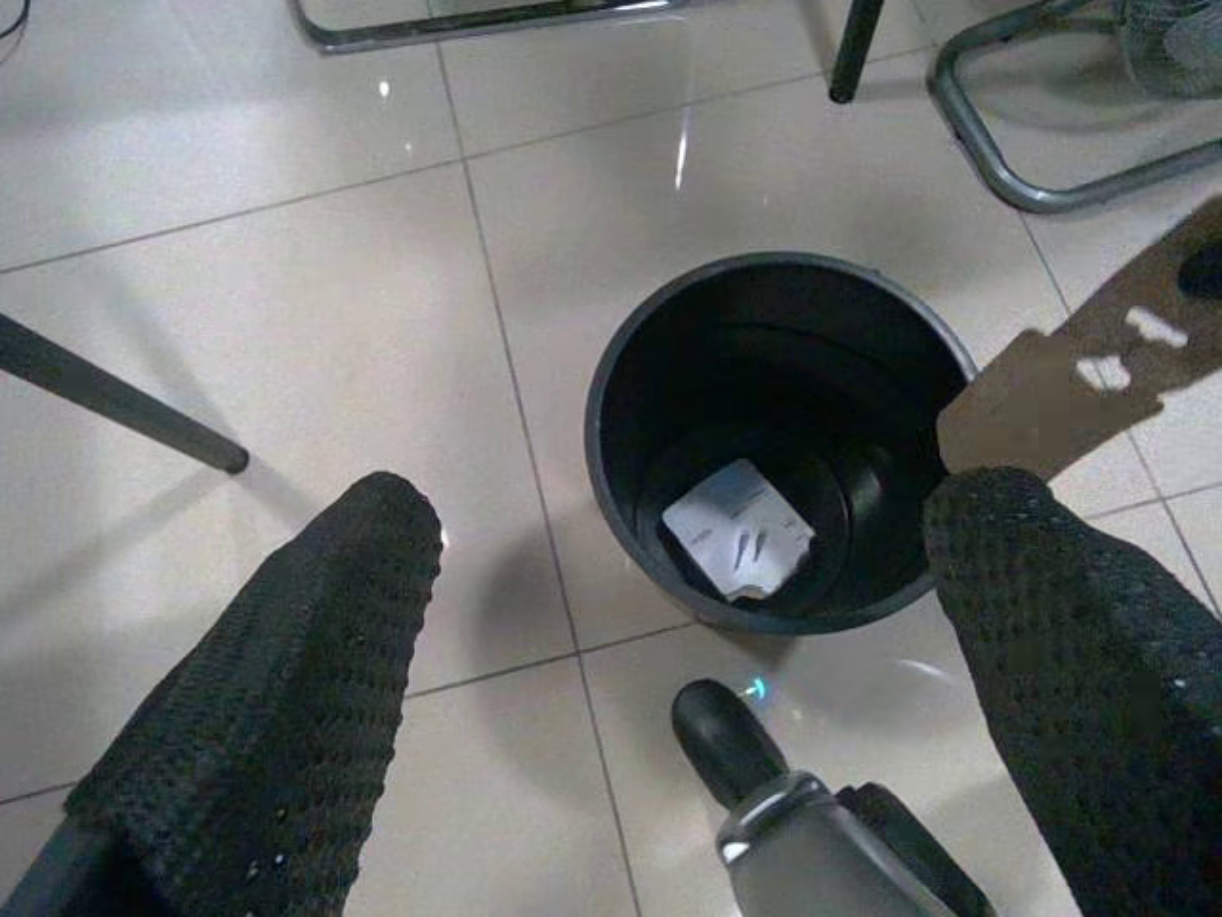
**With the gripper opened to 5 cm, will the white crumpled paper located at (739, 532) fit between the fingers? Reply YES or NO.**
NO.

